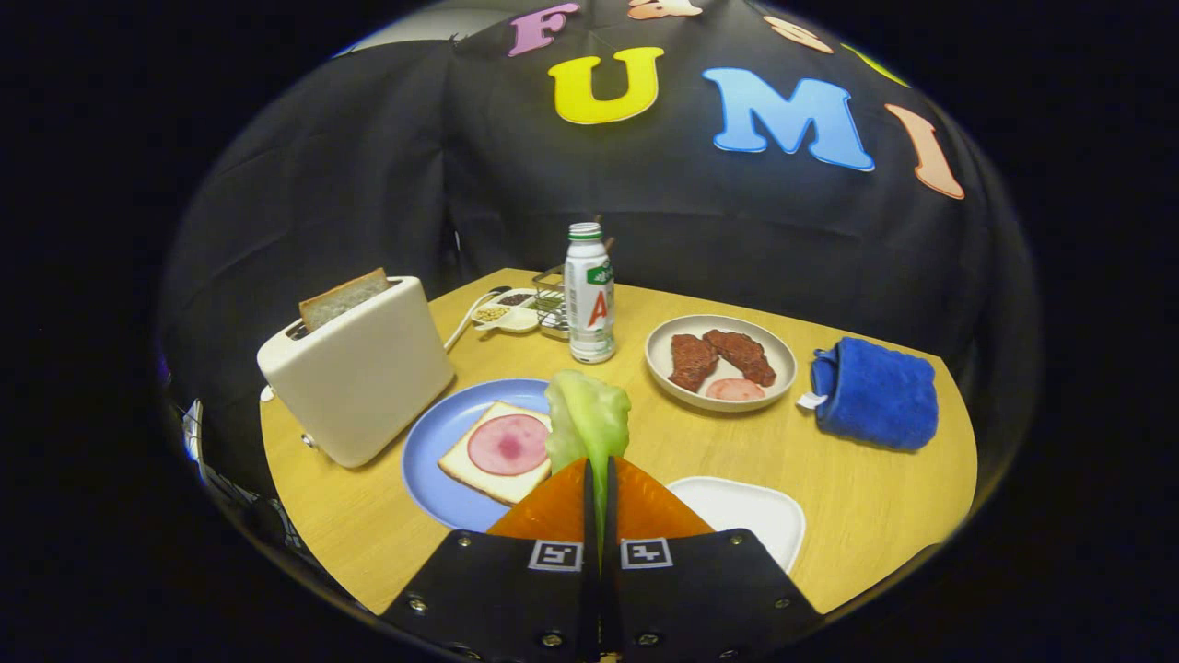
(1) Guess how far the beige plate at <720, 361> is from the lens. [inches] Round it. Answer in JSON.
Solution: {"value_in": 15}
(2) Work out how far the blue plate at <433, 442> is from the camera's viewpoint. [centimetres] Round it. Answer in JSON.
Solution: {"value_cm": 26}
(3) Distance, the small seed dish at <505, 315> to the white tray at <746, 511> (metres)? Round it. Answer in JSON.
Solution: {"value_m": 0.49}
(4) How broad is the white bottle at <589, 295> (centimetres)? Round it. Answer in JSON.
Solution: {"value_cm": 6}
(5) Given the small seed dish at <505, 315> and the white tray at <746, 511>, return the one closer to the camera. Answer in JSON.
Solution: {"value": "white tray"}
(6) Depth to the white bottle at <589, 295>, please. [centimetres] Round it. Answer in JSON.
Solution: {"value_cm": 36}
